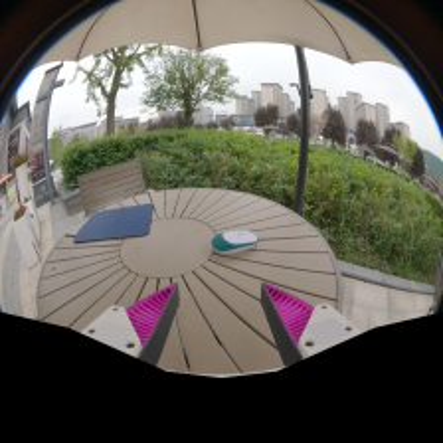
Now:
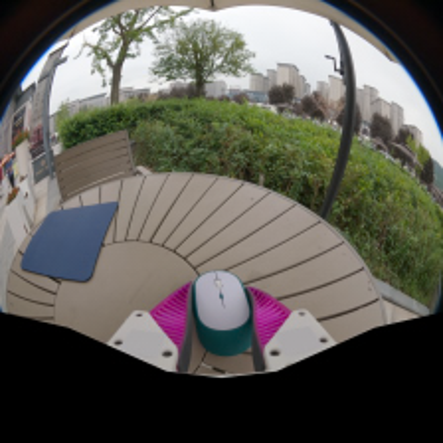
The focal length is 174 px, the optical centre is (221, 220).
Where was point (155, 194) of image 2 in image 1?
[176, 198]
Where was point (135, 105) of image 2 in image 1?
[131, 136]
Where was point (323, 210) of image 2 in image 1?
[295, 209]
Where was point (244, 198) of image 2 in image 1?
[230, 197]
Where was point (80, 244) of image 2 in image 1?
[134, 221]
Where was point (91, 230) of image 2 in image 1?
[140, 215]
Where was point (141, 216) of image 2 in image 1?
[171, 207]
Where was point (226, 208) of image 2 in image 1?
[220, 201]
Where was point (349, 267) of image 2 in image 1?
[294, 222]
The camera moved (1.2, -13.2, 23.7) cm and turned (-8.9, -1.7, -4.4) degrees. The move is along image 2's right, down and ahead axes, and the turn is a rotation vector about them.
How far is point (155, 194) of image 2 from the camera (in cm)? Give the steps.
Same point in image 1: (176, 198)
Lens distortion: too large to triangulate
Depth by eye: about 36.8 cm
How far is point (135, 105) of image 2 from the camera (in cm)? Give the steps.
Same point in image 1: (131, 136)
Lens distortion: too large to triangulate
Depth by eye: about 247.3 cm
